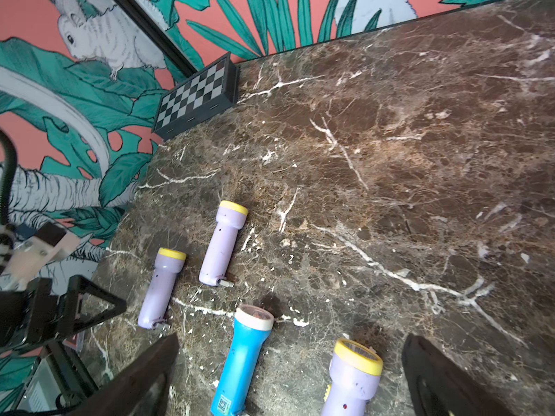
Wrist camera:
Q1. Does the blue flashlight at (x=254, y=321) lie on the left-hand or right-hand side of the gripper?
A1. Confirmed: left.

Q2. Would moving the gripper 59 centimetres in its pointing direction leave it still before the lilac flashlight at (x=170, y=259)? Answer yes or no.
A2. No

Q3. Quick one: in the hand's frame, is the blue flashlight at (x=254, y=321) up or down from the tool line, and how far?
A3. For the arm to point straight at the blue flashlight at (x=254, y=321), its up/down shift in gripper coordinates is 13.7 centimetres down.

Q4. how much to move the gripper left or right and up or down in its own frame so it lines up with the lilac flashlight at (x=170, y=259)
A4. Move 20.3 centimetres to the left and 15.2 centimetres down.

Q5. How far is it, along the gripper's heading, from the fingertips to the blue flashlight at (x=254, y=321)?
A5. 12.7 centimetres from the fingertips.

